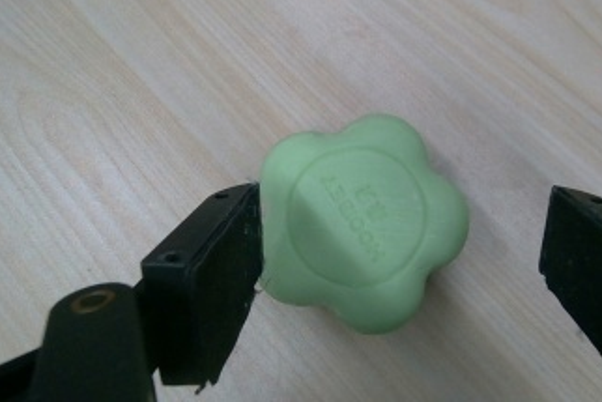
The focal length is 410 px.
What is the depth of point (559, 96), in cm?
16.1
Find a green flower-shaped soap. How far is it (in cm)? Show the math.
Pixel: (367, 214)
Opposite edges: (362, 118), (367, 331)
Apparent size = sqrt((367 - 362)^2 + (331 - 118)^2) = 213 px
Real size: about 6.1 cm
Distance from the camera = focal length * real size / apparent size = 410 * 6.1 / 213 = 11.7 cm
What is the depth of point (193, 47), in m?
0.159
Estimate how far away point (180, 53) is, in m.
0.158
